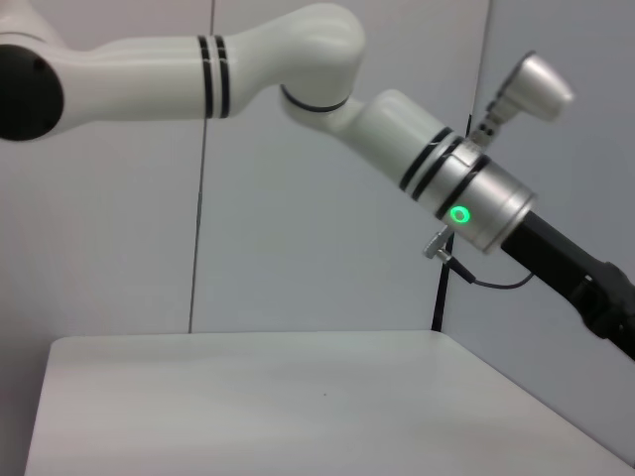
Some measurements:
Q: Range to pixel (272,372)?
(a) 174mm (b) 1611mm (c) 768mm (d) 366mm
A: c
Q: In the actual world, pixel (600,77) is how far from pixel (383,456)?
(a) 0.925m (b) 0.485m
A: b
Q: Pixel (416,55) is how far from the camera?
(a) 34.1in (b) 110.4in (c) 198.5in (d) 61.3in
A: a
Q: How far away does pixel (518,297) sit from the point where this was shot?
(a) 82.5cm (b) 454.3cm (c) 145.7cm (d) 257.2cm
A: a
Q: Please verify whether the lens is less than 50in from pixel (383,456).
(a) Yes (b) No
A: a
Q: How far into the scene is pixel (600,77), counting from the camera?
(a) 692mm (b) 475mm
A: a
